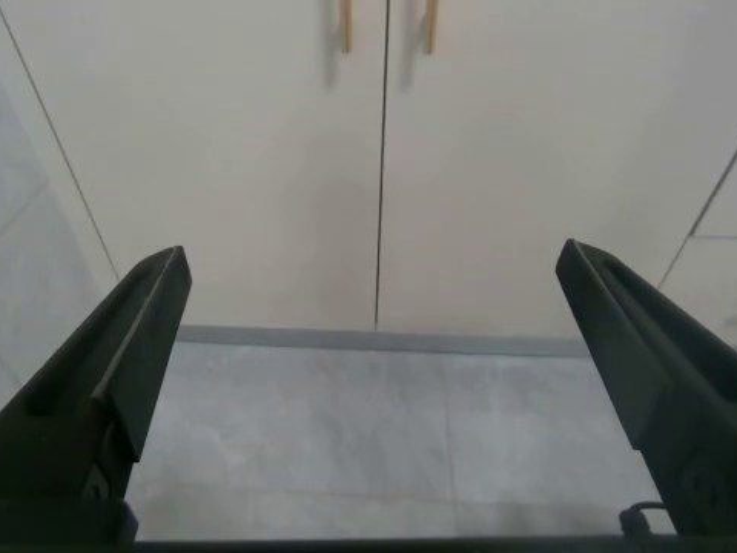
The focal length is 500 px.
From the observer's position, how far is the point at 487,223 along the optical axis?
26.06 inches

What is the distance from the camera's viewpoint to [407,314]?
782 millimetres

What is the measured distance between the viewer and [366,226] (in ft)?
2.182

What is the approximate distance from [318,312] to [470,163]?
328 mm

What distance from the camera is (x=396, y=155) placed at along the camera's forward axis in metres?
0.594

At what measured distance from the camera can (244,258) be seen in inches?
27.65

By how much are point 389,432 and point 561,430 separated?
276 mm

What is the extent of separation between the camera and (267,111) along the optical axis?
55.2 centimetres

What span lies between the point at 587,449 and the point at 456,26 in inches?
25.38

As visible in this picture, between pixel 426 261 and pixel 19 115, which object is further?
pixel 426 261

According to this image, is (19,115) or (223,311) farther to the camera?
(223,311)

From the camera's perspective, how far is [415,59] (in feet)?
1.694

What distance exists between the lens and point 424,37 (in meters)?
0.502

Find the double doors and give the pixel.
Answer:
(380,154)

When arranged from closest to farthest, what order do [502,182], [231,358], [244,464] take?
[502,182] → [244,464] → [231,358]

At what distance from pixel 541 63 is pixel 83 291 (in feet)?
2.174

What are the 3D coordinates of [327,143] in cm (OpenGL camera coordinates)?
(-4.9, 15.5, -58.1)

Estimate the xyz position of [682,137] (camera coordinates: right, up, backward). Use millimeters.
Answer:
(351, 156, -580)
